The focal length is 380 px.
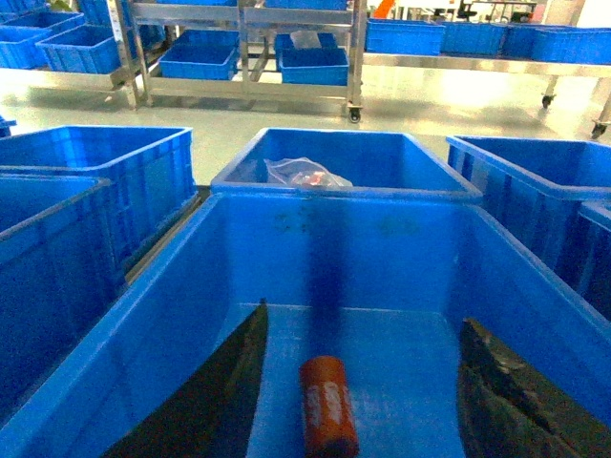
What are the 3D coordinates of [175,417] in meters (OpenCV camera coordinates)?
(-0.024, 0.031, 0.066)

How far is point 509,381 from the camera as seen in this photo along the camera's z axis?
0.240 ft

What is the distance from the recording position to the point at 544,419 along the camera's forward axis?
6.4 cm

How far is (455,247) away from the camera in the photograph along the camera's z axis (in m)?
0.478

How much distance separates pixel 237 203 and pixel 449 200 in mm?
256

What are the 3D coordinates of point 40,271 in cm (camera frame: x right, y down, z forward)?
(-27.0, 3.4, 38.1)

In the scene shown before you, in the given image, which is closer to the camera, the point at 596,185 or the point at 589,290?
the point at 589,290

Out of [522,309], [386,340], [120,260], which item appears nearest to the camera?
[522,309]

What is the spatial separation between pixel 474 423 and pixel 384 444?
0.974 ft

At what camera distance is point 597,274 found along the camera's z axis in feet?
1.483

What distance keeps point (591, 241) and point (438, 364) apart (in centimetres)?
24.0

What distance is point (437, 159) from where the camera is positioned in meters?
0.667

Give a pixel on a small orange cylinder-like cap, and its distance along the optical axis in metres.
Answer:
[327, 405], 0.336 metres

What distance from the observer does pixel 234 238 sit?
1.564 feet

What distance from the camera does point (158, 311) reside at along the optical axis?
0.911ft

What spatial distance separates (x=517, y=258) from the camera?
343 millimetres

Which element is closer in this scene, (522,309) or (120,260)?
(522,309)

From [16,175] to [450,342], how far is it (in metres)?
0.598
